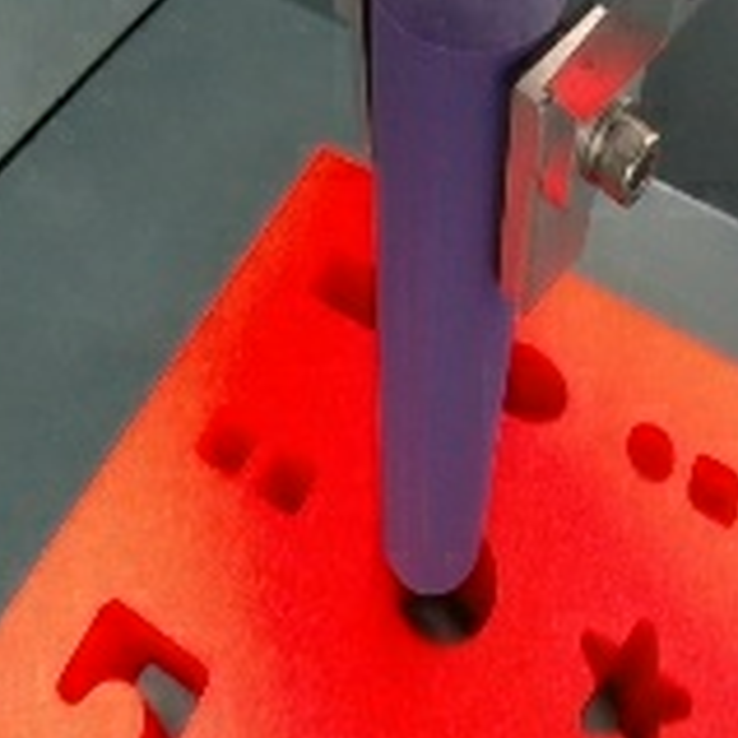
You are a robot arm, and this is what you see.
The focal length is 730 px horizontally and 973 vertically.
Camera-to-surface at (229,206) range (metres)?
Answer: Roughly 0.389m.
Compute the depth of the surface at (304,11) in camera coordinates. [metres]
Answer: Roughly 0.462m.
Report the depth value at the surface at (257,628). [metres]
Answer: Roughly 0.241m.
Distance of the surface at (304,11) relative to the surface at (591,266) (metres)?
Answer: Roughly 0.225m.
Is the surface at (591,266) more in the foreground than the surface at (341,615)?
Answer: No.
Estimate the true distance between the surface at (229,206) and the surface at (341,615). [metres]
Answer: Roughly 0.204m.
